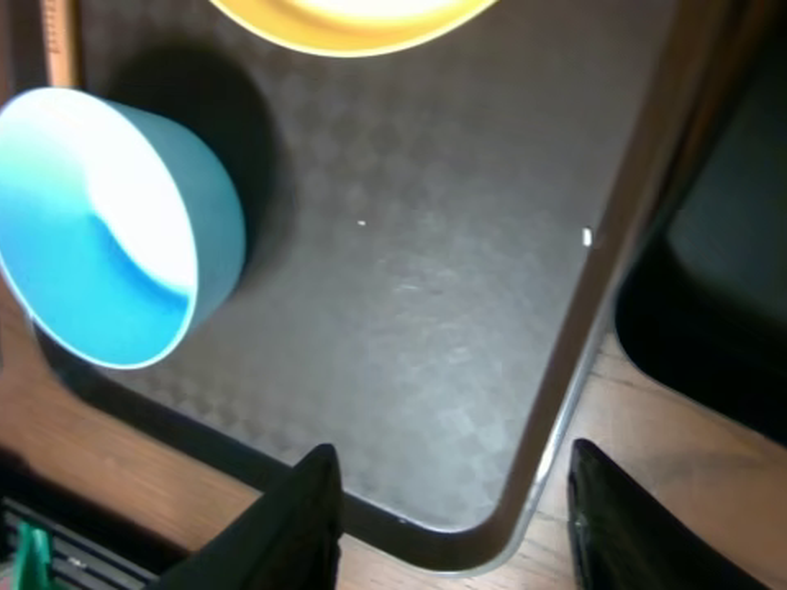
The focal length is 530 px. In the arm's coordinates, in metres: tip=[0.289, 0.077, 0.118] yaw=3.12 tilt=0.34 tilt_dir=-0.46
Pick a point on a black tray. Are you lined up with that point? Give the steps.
Black tray: pixel (768, 326)
Going straight down, the gripper lands at: (544, 292)
Gap right in the picture ≈ 0.080 m
Gap up in the picture ≈ -0.005 m
Picture right, in the arm's axes = (cos(yaw), sin(yaw)) = (cos(3.12), sin(3.12)) = (-1.000, 0.022)
Picture up, in the arm's axes = (-sin(yaw), cos(yaw)) = (-0.022, -1.000)
Move = gap right × picture right + gap up × picture up = 0.080 × (-1.000, 0.022) + (-0.005) × (-0.022, -1.000) = (-0.080, 0.007) m
Goal = tip + move = (0.289, 0.077) + (-0.080, 0.007) = (0.209, 0.084) m
Length of the move = √((-0.080)² + 0.007²) = 0.080 m
Lined up (within 0.02 m)? 0.080 ≥ 0.02, so no
